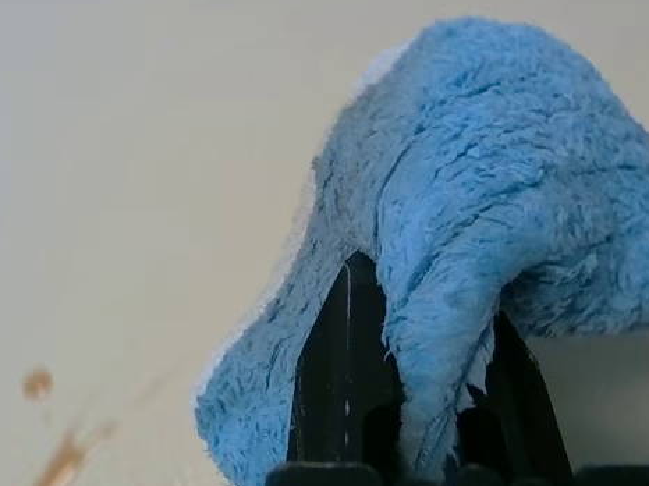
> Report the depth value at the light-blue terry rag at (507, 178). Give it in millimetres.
89 mm
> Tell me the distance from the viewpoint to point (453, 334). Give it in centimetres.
8.5 cm
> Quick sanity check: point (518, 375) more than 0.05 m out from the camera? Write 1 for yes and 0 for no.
1
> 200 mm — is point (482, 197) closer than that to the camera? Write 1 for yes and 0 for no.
1
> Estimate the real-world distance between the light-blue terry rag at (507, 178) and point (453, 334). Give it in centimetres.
2.7 cm
